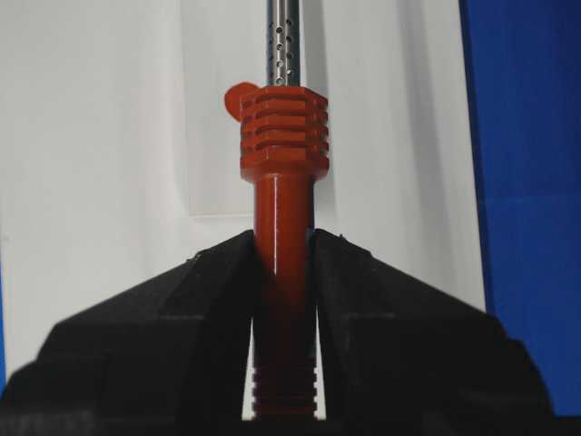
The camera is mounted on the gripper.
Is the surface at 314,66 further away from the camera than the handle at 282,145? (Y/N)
Y.
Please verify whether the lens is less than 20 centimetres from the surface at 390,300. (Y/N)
Y.
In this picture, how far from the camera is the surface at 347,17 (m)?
Relative to the camera, the surface at 347,17 sits at a depth of 0.293 metres.
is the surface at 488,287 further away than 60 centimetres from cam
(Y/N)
N.
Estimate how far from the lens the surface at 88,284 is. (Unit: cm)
The surface at 88,284 sits 26.2 centimetres from the camera.
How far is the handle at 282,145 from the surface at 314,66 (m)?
A string stretched from the handle at 282,145 to the surface at 314,66 would measure 0.149 metres.
